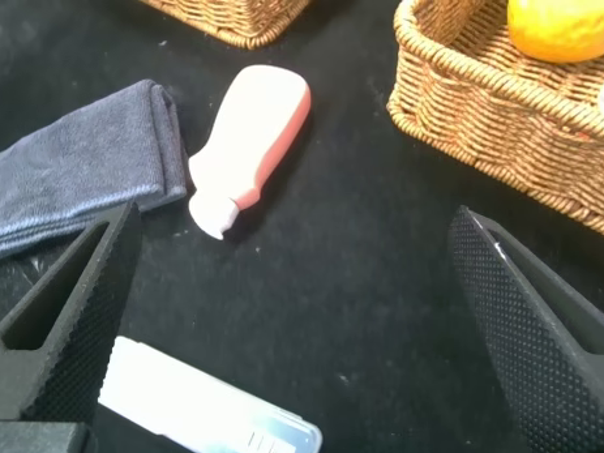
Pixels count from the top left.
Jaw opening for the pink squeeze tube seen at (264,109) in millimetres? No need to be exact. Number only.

47

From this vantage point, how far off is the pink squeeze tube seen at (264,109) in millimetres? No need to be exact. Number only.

264

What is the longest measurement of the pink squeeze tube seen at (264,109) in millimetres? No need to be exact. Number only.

114

